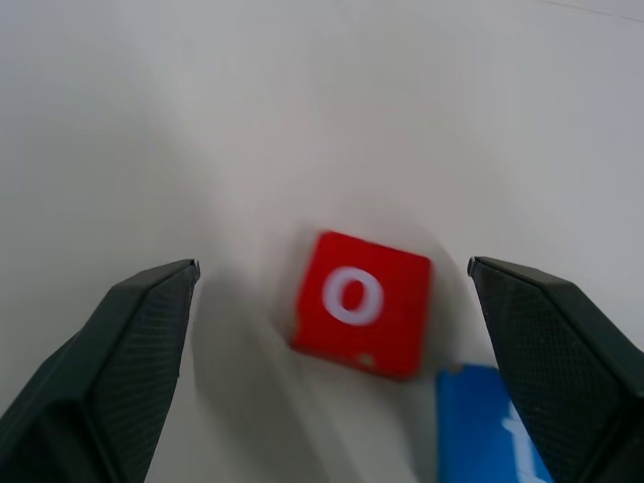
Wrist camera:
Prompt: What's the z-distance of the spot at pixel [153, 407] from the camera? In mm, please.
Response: Depth: 72 mm.

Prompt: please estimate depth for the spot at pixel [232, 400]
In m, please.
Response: The depth is 0.097 m.

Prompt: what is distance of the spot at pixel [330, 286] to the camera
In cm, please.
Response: It's about 9.9 cm away.

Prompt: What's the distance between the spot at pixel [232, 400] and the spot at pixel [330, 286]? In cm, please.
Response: Around 3.7 cm.

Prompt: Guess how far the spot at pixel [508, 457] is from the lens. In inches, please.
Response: Maybe 3.3 in.

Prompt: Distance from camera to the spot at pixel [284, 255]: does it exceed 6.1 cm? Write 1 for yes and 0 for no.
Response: 1

